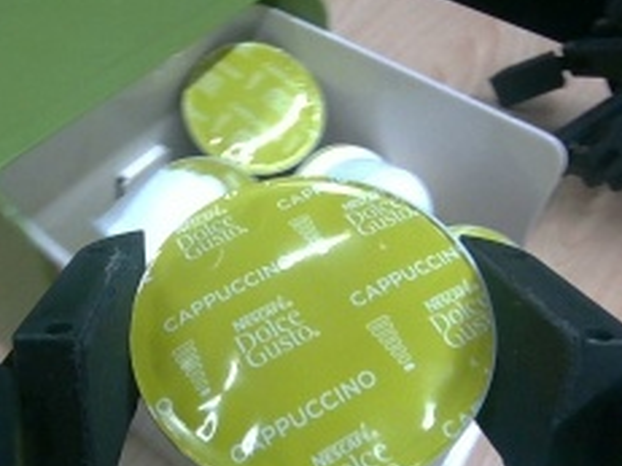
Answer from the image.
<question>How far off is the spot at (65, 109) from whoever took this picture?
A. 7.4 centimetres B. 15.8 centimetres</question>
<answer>B</answer>
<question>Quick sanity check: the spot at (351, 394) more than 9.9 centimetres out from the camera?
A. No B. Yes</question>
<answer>A</answer>
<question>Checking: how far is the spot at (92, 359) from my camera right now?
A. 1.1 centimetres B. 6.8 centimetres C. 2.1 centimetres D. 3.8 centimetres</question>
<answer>B</answer>
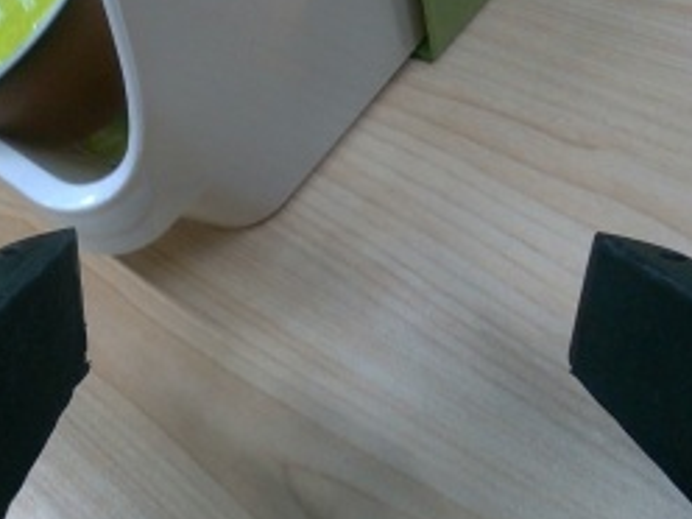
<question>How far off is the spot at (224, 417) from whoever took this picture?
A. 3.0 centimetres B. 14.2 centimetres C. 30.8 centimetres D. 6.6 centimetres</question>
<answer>B</answer>
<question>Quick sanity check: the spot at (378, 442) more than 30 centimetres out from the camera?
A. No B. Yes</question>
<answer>A</answer>
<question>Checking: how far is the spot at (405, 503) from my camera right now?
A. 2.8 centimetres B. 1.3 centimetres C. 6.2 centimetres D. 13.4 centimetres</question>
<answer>D</answer>
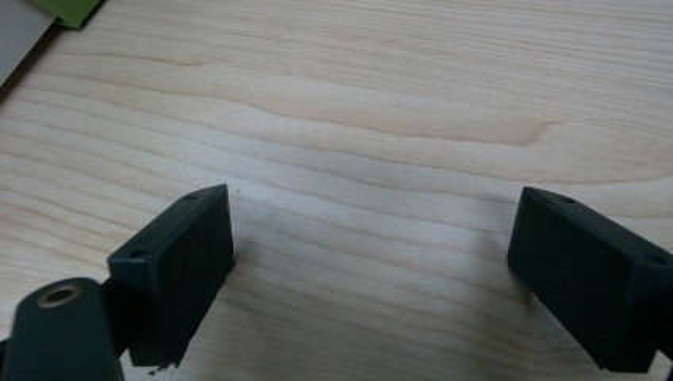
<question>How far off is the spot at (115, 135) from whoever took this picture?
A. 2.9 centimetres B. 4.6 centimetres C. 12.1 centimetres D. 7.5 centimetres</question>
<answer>C</answer>
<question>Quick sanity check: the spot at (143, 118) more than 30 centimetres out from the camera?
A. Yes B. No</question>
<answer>B</answer>
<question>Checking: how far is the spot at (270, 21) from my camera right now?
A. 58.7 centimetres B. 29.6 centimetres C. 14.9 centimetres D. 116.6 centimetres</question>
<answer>C</answer>
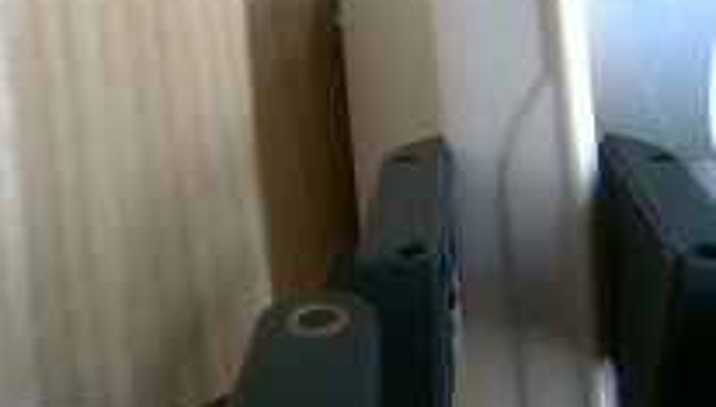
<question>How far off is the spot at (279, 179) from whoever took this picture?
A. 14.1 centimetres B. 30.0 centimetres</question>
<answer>A</answer>
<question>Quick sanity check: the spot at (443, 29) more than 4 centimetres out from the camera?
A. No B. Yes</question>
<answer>B</answer>
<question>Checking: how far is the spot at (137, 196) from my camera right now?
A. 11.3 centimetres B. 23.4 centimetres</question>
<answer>A</answer>
